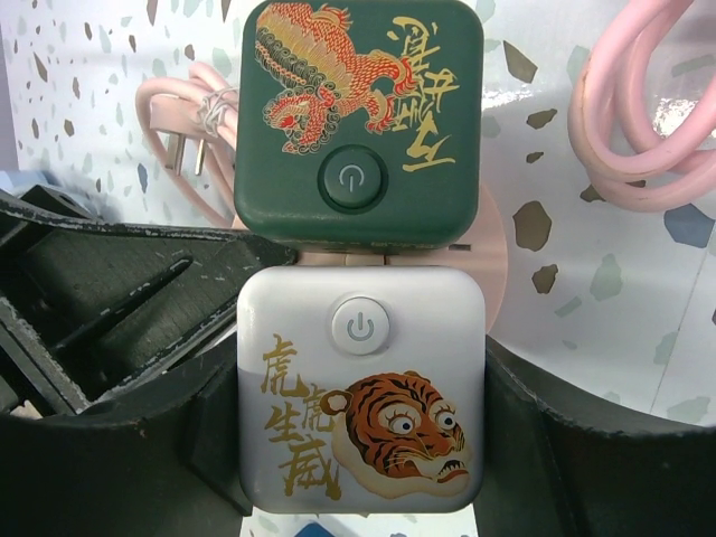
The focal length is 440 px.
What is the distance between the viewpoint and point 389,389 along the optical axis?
97 millimetres

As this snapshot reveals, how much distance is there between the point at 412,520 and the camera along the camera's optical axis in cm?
23.4

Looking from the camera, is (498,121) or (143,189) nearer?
(498,121)

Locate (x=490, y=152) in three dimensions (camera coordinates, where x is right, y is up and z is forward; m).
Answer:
(0.049, 0.049, 0.174)

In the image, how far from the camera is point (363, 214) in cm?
9.5

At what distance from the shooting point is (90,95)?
1.153ft

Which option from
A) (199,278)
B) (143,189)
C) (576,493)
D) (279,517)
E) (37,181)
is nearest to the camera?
(576,493)

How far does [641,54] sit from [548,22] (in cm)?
4.5

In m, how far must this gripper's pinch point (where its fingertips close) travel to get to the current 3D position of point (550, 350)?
0.08

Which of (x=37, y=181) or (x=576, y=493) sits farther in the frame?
(x=37, y=181)

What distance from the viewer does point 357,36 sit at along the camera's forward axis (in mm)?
96

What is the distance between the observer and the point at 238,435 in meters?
0.10

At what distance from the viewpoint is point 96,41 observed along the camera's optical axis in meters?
0.33

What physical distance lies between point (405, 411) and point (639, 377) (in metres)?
0.11

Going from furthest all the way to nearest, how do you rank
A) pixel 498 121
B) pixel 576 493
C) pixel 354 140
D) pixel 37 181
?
pixel 37 181, pixel 498 121, pixel 354 140, pixel 576 493

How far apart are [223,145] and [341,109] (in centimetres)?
11.2

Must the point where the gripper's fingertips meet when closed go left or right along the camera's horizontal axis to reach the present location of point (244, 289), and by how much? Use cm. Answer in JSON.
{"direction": "left", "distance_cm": 2.6}

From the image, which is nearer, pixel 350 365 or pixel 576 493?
pixel 576 493

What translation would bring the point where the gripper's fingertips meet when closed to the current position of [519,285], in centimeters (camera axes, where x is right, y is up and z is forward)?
(6.3, 1.4, 2.8)

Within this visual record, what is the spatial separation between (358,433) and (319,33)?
0.09 meters

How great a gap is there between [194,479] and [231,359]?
0.096 feet

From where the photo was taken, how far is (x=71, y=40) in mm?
352

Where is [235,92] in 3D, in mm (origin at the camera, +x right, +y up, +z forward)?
(-54, 76, 181)

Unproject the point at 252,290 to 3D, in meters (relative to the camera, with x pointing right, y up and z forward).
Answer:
(-0.026, -0.003, 0.098)

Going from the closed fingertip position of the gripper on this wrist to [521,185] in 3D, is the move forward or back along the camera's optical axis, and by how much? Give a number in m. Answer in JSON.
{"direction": "forward", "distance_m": 0.020}

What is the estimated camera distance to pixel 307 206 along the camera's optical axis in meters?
0.10

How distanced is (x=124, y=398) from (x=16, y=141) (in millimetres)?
526
